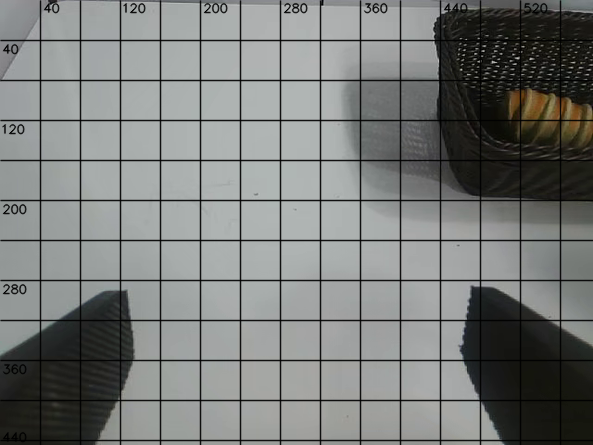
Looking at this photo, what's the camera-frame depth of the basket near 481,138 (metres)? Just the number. 0.396
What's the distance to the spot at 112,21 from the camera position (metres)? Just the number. 0.620
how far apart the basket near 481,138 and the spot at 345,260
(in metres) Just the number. 0.151
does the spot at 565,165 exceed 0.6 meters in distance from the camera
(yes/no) no
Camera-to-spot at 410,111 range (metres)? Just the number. 0.538
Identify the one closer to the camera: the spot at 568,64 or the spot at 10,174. spot at 10,174
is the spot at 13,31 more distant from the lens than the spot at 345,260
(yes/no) yes
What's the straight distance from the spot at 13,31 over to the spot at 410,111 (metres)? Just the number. 0.492
